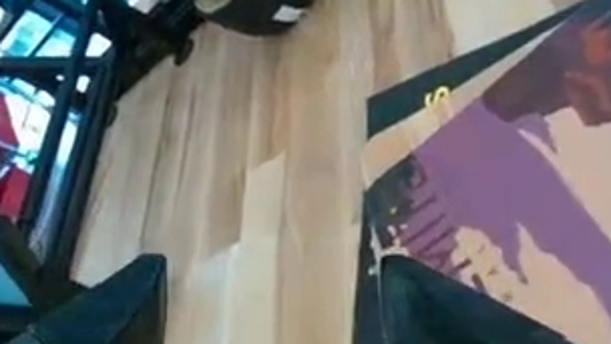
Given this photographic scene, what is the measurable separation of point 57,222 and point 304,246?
0.773 feet

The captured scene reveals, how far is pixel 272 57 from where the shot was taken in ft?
1.682

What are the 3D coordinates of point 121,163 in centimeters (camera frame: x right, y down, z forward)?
(-18.7, -0.8, 64.1)

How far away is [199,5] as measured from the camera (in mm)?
490

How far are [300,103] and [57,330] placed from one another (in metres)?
0.389

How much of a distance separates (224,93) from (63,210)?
16.5 cm

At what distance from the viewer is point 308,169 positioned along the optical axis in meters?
0.413

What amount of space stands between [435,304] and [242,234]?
352 millimetres

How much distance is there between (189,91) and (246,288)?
9.91 inches

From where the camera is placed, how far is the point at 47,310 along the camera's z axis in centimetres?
45.7

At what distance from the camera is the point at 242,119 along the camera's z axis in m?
0.503

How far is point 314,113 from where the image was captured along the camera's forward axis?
0.437 metres

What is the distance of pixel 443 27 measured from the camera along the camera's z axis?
0.383 meters

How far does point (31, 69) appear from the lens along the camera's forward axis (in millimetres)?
630

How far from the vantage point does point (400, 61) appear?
39.8 cm

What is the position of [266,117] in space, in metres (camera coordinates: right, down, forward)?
(-0.030, -0.040, 0.477)

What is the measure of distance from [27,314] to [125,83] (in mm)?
312

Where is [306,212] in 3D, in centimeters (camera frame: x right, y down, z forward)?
(-0.1, 2.4, 39.6)
